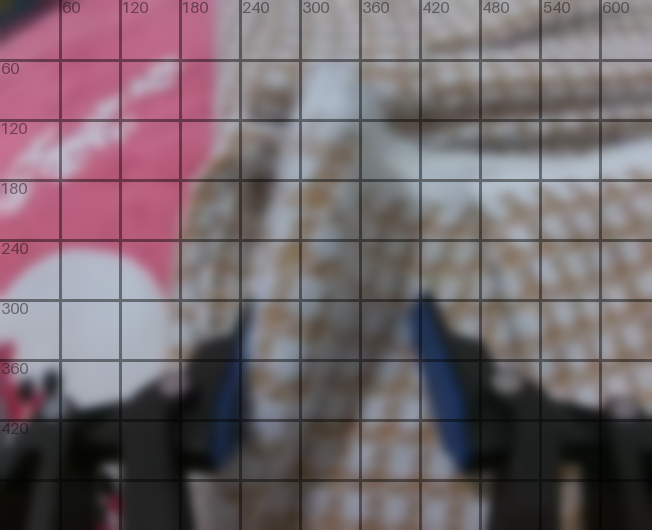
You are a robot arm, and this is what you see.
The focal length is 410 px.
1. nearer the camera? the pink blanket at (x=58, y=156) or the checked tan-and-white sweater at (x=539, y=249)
The checked tan-and-white sweater, by the look of it.
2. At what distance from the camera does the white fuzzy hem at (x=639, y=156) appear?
10.9 centimeters or so.
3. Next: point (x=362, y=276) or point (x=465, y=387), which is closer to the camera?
Point (x=465, y=387), I think.
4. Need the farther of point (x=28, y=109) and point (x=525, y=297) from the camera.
I think point (x=28, y=109).
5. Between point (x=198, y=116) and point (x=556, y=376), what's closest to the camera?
Point (x=556, y=376) is in front.
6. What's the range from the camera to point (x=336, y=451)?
I'd say 10.3 centimeters.
